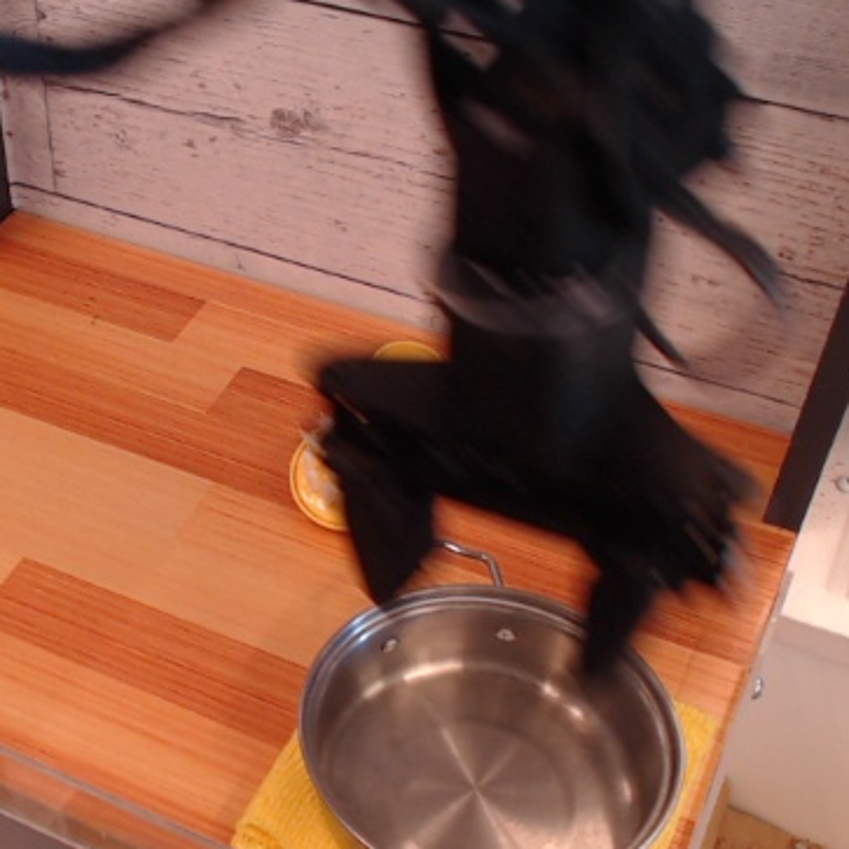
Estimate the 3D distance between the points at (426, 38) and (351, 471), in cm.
10.4
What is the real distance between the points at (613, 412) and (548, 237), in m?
0.063
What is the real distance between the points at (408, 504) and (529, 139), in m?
0.119
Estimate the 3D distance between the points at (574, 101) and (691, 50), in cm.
2.0
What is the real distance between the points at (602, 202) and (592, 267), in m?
0.014
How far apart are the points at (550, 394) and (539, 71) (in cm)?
6.2
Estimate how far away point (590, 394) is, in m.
0.296
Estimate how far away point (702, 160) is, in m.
0.261
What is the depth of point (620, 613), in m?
0.307
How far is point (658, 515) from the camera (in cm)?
29.7
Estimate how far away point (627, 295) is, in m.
0.295
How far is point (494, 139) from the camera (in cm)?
25.0
